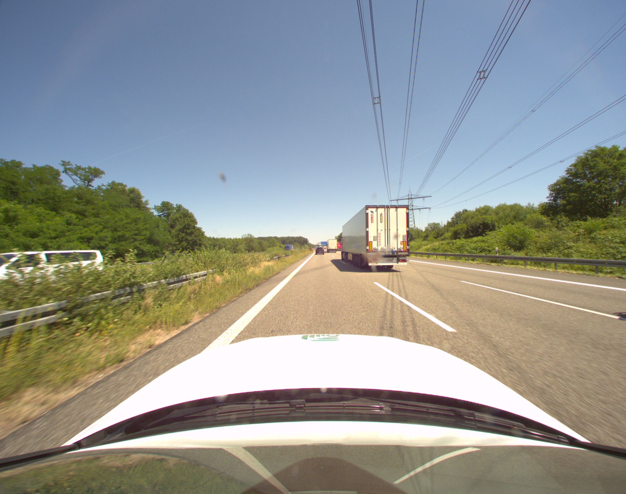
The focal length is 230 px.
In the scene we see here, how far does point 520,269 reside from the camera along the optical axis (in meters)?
14.5

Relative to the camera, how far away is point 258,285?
387 inches

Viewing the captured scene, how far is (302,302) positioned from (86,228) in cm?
4117

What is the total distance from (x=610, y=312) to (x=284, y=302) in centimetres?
753

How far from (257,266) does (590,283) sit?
1500cm

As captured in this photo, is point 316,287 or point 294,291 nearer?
point 294,291

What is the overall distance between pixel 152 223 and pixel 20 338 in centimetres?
4962

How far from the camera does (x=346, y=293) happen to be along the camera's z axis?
7684 mm

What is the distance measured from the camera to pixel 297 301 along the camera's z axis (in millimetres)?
6756

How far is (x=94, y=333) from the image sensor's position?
3.53 metres

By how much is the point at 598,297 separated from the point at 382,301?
6141 millimetres

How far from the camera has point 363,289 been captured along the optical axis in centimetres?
862

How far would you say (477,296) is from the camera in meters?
6.99

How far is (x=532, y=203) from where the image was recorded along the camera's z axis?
56.1 meters

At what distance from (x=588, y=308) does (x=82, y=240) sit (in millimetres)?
50559

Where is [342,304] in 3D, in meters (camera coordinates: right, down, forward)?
(0.67, 1.56, 6.27)

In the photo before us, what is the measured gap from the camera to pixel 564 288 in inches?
315

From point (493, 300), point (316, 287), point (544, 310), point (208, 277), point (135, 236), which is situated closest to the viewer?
point (544, 310)

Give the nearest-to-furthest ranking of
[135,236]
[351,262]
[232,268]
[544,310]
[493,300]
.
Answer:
1. [544,310]
2. [493,300]
3. [232,268]
4. [351,262]
5. [135,236]

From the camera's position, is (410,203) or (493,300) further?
(410,203)

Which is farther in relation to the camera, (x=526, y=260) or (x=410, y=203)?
(x=526, y=260)

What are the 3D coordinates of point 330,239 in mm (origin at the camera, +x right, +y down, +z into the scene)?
(3876, -1895, 68931)

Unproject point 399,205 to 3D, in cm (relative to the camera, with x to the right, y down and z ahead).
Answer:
(461, -223, 1315)
